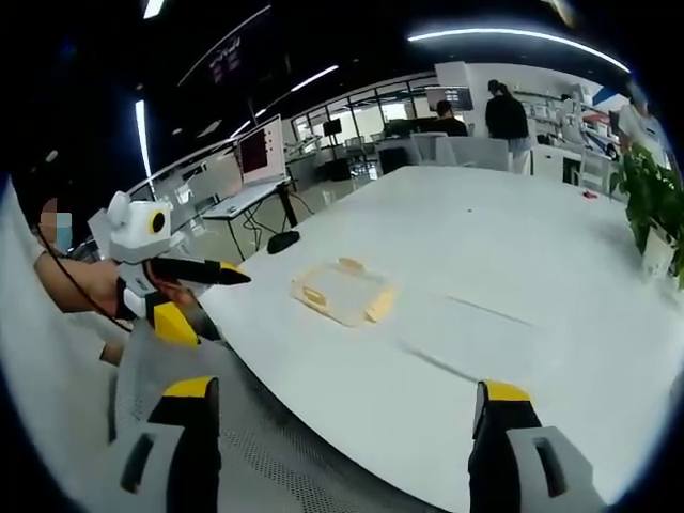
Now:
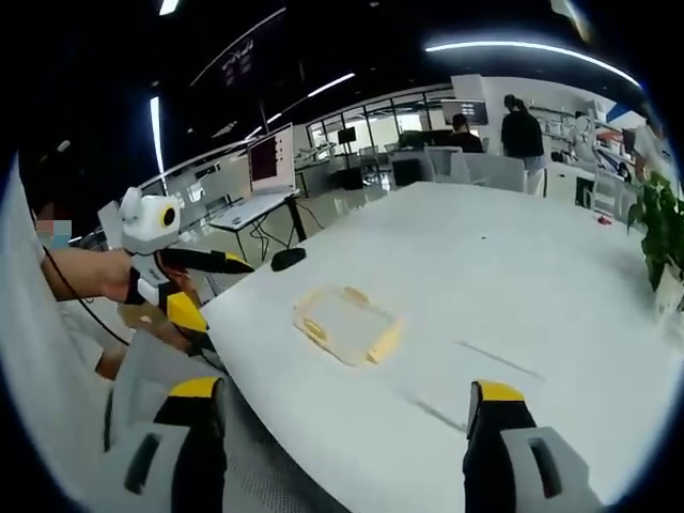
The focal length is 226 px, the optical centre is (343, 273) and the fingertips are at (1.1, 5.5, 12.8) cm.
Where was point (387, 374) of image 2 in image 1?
[385, 331]
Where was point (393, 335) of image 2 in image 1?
[390, 296]
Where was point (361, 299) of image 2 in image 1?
[357, 268]
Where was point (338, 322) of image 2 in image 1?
[336, 289]
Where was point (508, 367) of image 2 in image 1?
[502, 318]
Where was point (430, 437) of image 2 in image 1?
[430, 384]
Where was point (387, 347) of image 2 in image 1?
[384, 307]
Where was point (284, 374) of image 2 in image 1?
[286, 341]
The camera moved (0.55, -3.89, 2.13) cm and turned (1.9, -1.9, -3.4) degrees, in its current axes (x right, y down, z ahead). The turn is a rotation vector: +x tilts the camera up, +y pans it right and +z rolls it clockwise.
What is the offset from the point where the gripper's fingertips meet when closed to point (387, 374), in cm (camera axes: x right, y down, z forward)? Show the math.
Same point in image 1: (385, 331)
Lens distortion: too large to triangulate
Estimated depth: about 26.3 cm
Right of the camera: about 5.6 cm
Down from the camera: about 12.9 cm
From the fingertips = (right, down, depth) - fingertips = (5.6, 12.9, 26.3) - (1.1, 5.5, 12.8) = (4.5, 7.4, 13.5) cm
Would the fingertips close on that exact spot? no
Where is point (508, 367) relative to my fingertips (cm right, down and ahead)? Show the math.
Same point in image 1: (502, 318)
Lens distortion: too large to triangulate
Estimated depth: about 21.3 cm
Right of the camera: about 21.0 cm
Down from the camera: about 12.0 cm
From the fingertips = (right, down, depth) - fingertips = (21.0, 12.0, 21.3) - (1.1, 5.5, 12.8) = (19.9, 6.5, 8.5) cm
Would the fingertips close on that exact spot? no
